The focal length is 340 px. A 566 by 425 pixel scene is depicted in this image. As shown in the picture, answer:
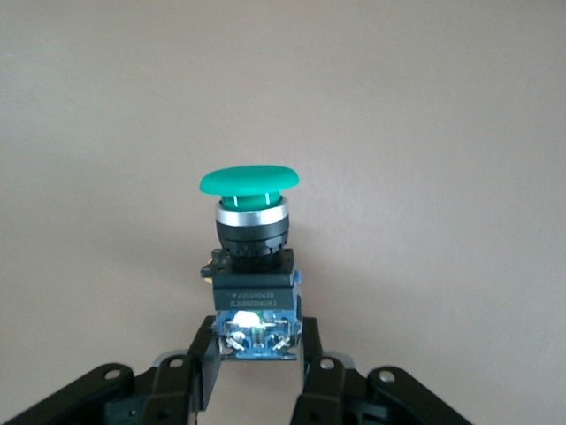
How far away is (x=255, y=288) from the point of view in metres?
0.130

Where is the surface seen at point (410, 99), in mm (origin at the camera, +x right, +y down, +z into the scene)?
(106, -96, 288)

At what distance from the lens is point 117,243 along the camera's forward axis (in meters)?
0.299

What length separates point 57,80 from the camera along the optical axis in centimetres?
31.0

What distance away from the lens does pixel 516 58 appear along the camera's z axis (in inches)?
11.14

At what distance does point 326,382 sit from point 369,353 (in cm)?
19.3

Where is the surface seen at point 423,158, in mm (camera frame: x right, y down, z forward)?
(115, -47, 285)

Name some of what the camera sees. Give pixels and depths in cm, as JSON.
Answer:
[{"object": "button", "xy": [250, 232], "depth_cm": 12.4}]

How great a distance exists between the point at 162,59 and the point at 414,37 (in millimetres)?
221

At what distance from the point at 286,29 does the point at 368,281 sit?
228 mm

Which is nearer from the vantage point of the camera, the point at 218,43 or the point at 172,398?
the point at 172,398

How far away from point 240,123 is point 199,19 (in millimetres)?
103

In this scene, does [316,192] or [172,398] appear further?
[316,192]

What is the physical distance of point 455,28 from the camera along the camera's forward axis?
288 millimetres

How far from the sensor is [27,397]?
298mm

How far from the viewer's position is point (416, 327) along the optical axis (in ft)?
0.914

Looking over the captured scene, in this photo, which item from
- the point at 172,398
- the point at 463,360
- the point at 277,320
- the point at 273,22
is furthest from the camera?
the point at 273,22

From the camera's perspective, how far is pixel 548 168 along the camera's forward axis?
27.7 centimetres
